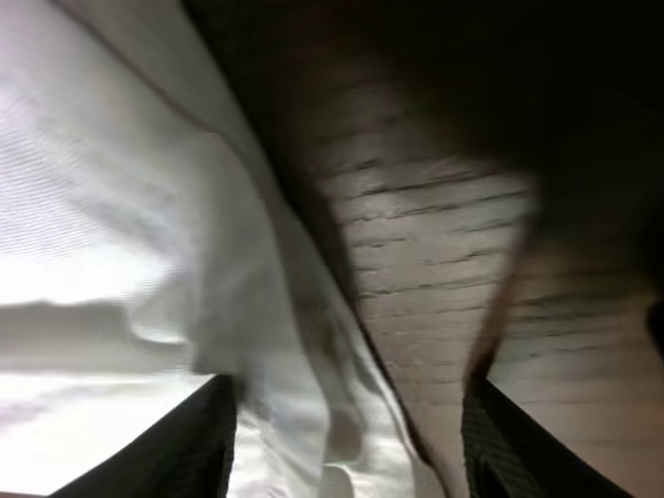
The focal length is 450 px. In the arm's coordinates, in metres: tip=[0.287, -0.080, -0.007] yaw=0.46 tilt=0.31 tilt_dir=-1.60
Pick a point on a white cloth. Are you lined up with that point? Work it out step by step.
White cloth: at (121, 277)
Going straight down, the gripper lands at: (349, 404)
Error right in the picture ≈ -0.043 m
Error up in the picture ≈ 0.030 m
Picture right, in the arm's axes = (cos(yaw), sin(yaw)) = (cos(0.46), sin(0.46)) = (0.896, 0.444)
Picture up, in the arm's axes = (-sin(yaw), cos(yaw)) = (-0.444, 0.896)
Move = error right · picture right + error up · picture up = -0.043 · (0.896, 0.444) + 0.030 · (-0.444, 0.896) = (-0.052, 0.008) m
Goal = tip + move = (0.287, -0.080) + (-0.052, 0.008) = (0.235, -0.072) m
Length of the move = √((-0.052)² + 0.008²) = 0.053 m
Lined up (within 0.02 m)? 0.053 ≥ 0.02, so no
